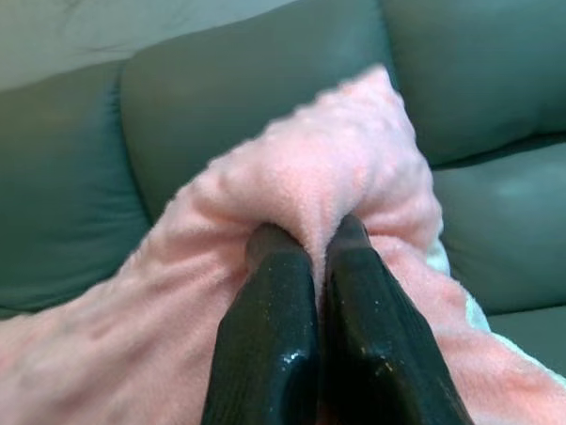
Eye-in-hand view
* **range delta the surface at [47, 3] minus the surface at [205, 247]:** 77 cm
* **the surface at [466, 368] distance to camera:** 8 cm
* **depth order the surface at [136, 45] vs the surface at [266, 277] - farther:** The surface at [136, 45]
